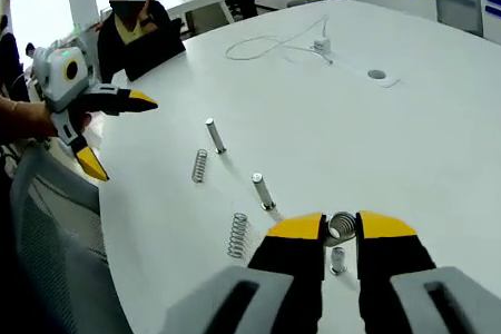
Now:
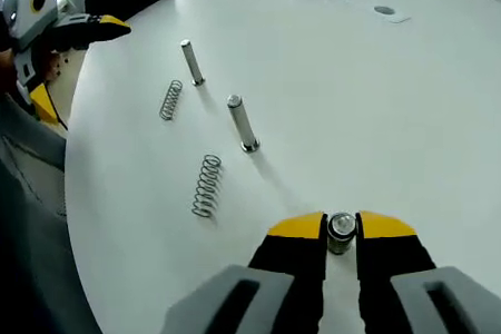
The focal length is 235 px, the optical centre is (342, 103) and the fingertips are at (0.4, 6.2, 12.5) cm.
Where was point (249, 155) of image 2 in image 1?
[268, 212]
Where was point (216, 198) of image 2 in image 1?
[245, 243]
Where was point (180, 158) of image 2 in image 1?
[213, 215]
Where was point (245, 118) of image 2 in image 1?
[265, 190]
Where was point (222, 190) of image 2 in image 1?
[249, 238]
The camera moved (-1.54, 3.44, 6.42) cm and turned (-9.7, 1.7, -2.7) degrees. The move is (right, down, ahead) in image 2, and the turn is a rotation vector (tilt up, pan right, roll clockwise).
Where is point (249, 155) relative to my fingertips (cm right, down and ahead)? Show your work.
In image 1: (268, 212)
Lens distortion: too large to triangulate
Depth ≈ 18.8 cm
Right of the camera ≈ -8.0 cm
Down from the camera ≈ 4.5 cm
Offset = (right, down, depth) - fingertips = (-8.0, 4.5, 18.8) - (0.4, 6.2, 12.5) = (-8.4, -1.7, 6.3) cm
Would closing now pinch that exact spot? no
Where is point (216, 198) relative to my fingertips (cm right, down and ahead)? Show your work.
In image 1: (245, 243)
Lens distortion: too large to triangulate
Depth ≈ 15.6 cm
Right of the camera ≈ -10.0 cm
Down from the camera ≈ 7.5 cm
Offset = (right, down, depth) - fingertips = (-10.0, 7.5, 15.6) - (0.4, 6.2, 12.5) = (-10.4, 1.3, 3.1) cm
Would closing now pinch that exact spot? no
